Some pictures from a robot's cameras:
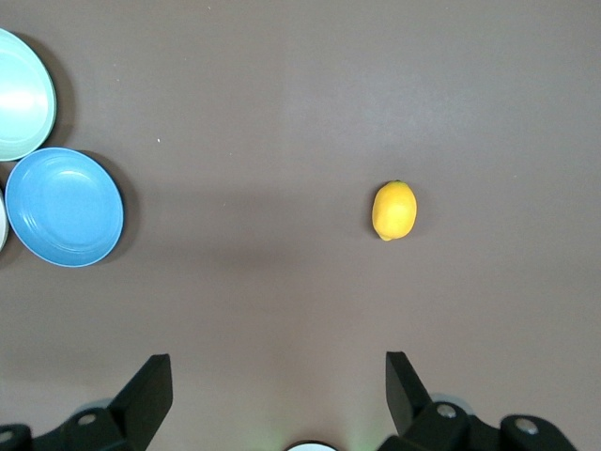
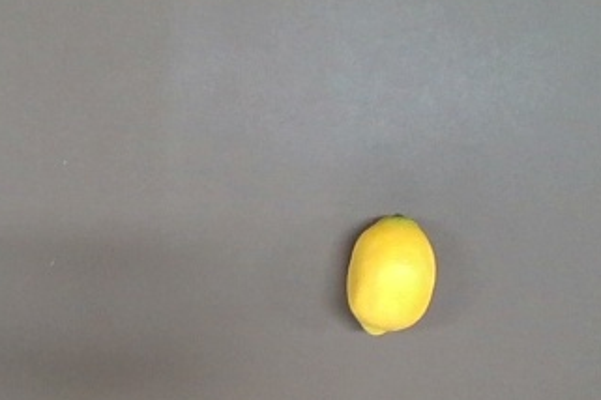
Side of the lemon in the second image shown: right.
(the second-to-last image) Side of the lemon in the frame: right.
